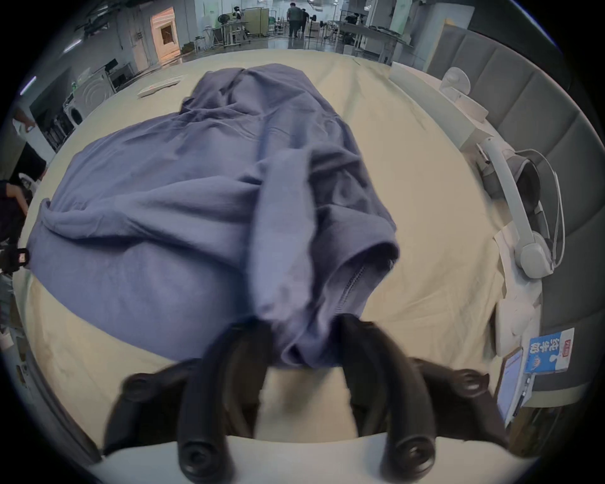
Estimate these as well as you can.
- Which is the more distant of the spot at pixel x=322, y=95 and the spot at pixel x=219, y=116? Tell me briefly.
- the spot at pixel x=322, y=95
- Depth check: is the spot at pixel x=248, y=96 in front of the spot at pixel x=452, y=287 from the camera's point of view? (Y/N)
- N
- For this image, is the camera closer to the spot at pixel x=302, y=135 or not, when compared with the spot at pixel x=242, y=304? (Y/N)
- N
- Estimate depth: the spot at pixel x=168, y=241. Give it in inches. Answer in a sentence.
- It's about 4.0 in away.
